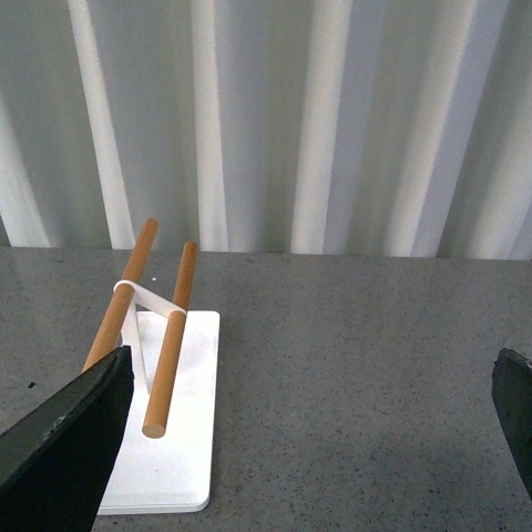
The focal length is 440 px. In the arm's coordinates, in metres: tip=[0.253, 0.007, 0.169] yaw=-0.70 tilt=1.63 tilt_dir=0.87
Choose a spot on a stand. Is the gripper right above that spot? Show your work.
Stand: pixel (175, 443)
Spot straight below the gripper: below the picture
Offset right in the picture ≈ -0.084 m
Offset up in the picture ≈ 0.200 m
Picture right, in the arm's axes = (cos(yaw), sin(yaw)) = (cos(-0.70), sin(-0.70)) = (0.765, -0.644)
Picture up, in the arm's axes = (-sin(yaw), cos(yaw)) = (0.644, 0.765)
Move = offset right * picture right + offset up * picture up = -0.084 * (0.765, -0.644) + 0.200 * (0.644, 0.765) = (0.065, 0.207) m
Target = tip + move = (0.253, 0.007) + (0.065, 0.207) = (0.318, 0.214) m
Length of the move = sqrt(0.065^2 + 0.207^2) = 0.217 m
Lined up (within 0.02 m)? 0.217 >= 0.02, so no
